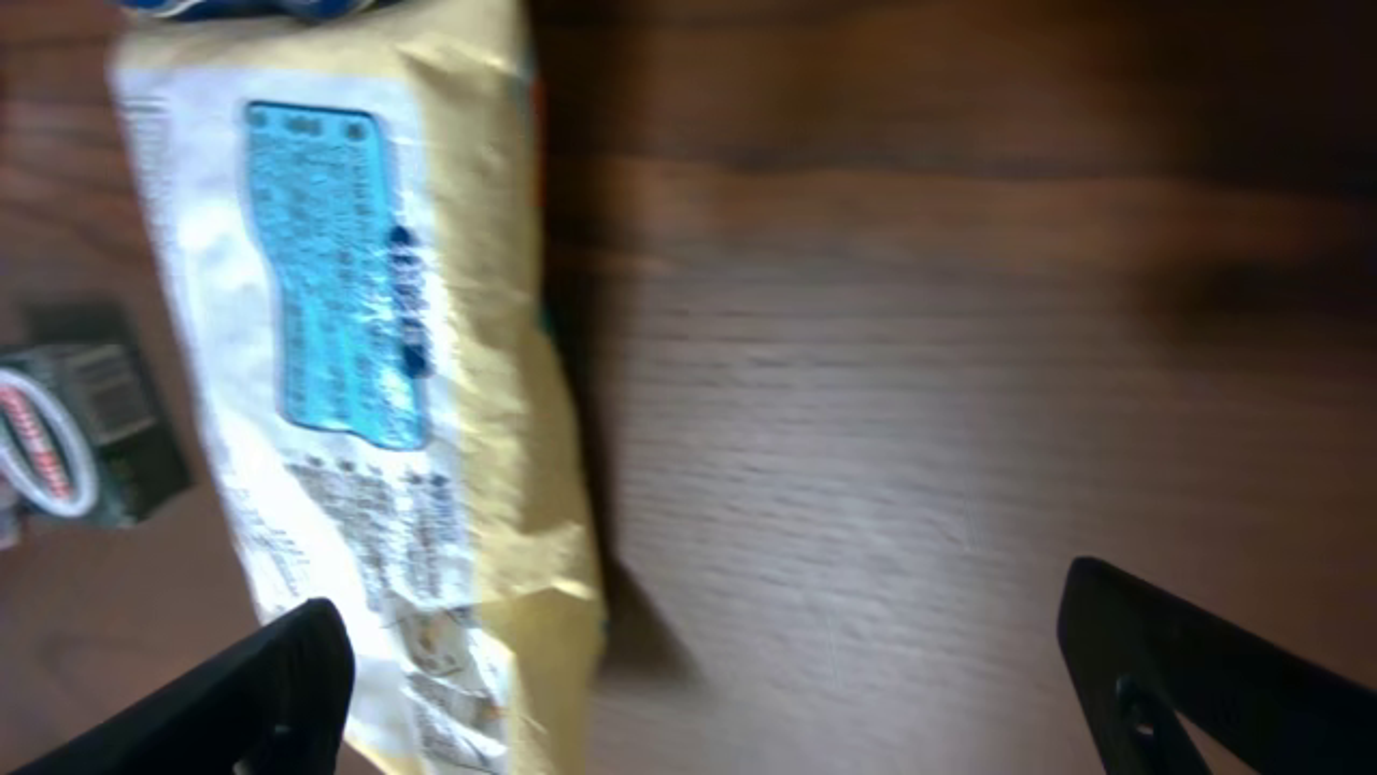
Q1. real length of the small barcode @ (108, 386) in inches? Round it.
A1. 1 inch

